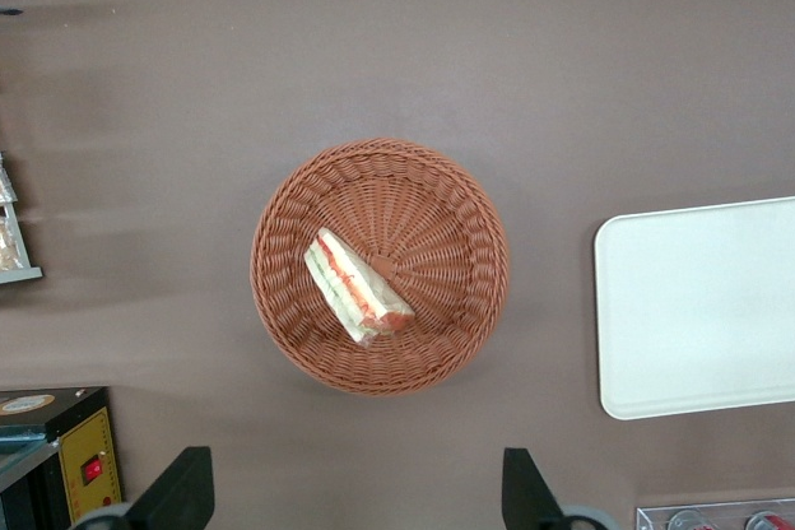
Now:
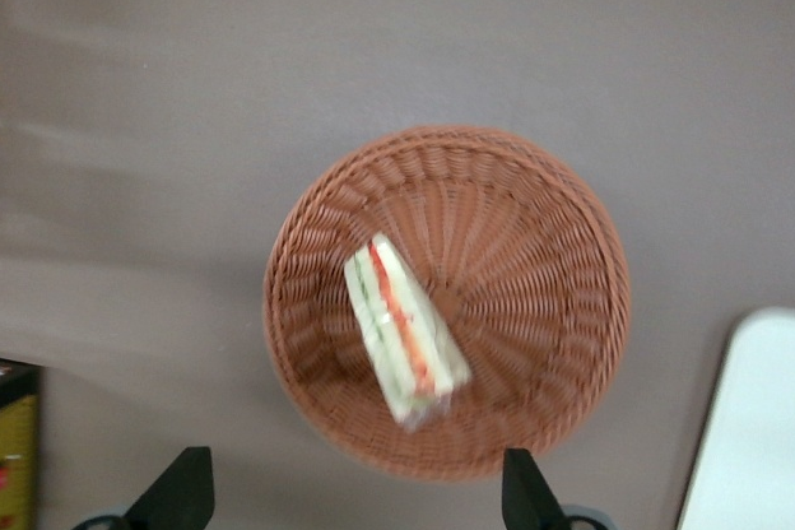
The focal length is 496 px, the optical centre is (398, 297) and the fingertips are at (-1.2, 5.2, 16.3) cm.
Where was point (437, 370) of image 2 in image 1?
[375, 303]
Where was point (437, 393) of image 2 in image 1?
[378, 316]
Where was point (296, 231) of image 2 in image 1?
[263, 239]
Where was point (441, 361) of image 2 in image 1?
[377, 298]
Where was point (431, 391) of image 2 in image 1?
[373, 317]
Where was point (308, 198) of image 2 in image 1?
[266, 214]
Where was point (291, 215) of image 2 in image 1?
[257, 230]
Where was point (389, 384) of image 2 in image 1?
[347, 321]
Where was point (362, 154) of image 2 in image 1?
[295, 176]
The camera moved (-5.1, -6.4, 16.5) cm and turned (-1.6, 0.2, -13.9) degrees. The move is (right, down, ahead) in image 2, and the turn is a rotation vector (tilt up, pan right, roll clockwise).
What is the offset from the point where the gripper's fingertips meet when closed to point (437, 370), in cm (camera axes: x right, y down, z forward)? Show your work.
In image 1: (375, 303)
Lens distortion: small
Without the rotation = (375, 303) rotated by (1.6, -0.2, 13.9) degrees = (374, 283)
Parallax in y = 283 - 370 = -87 px
Pixels from centre = 283 - 297 = -14 px
Depth = (focal length * move down - pixels from centre * move ahead) / parallax = (496 * (-6.4) - (-14) * 16.5) / (-87) = (-3174.4 - (-231)) / (-87) = -2943.4 / (-87) = 33.8 cm
Right of the camera = (x - centre x) * depth / focal length = (437 - 398) * 33.8 / 496 = 2.7 cm
Down from the camera = (y - centre y) * depth / focal length = (370 - 297) * 33.8 / 496 = 5.0 cm
Offset = (right, down, depth) - fingertips = (2.7, 5.0, 33.8) - (-1.2, 5.2, 16.3) = (3.9, -0.2, 17.5) cm
Would closing now pinch that exact spot? no
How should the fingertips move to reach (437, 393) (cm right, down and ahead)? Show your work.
In image 1: (378, 316)
Lens distortion: small
Without the rotation = (378, 316) rotated by (1.6, -0.2, 13.9) degrees = (374, 297)
Parallax in y = 297 - 393 = -96 px
Pixels from centre = 297 - 297 = 0 px
Depth = (focal length * move down - pixels from centre * move ahead) / parallax = (496 * (-6.4) - 0 * 16.5) / (-96) = (-3174.4 - 0) / (-96) = -3174.4 / (-96) = 33.1 cm
Right of the camera = (x - centre x) * depth / focal length = (437 - 398) * 33.1 / 496 = 2.6 cm
Down from the camera = (y - centre y) * depth / focal length = (393 - 297) * 33.1 / 496 = 6.4 cm
Offset = (right, down, depth) - fingertips = (2.6, 6.4, 33.1) - (-1.2, 5.2, 16.3) = (3.8, 1.2, 16.8) cm
Would closing now pinch that exact spot? no
